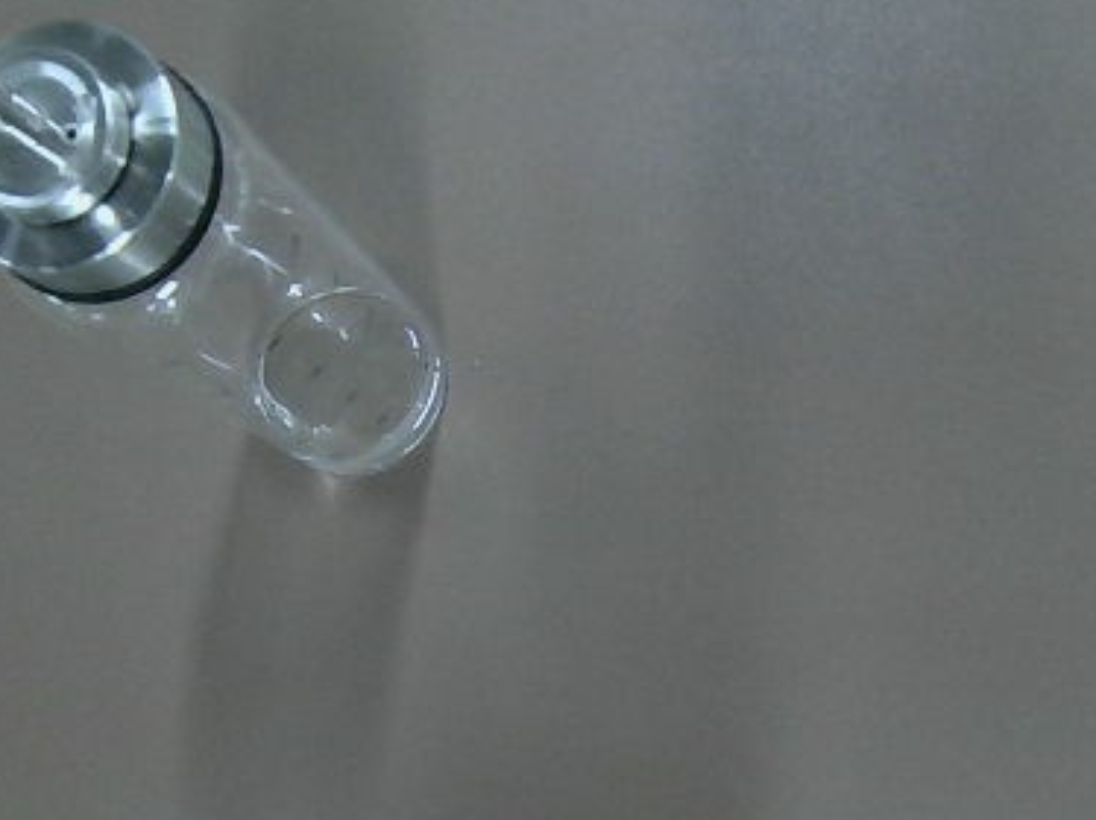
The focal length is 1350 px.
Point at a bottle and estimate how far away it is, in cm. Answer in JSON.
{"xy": [95, 177], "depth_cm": 25.6}
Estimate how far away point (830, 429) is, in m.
0.41
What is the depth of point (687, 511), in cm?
41.0
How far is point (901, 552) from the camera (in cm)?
40.3
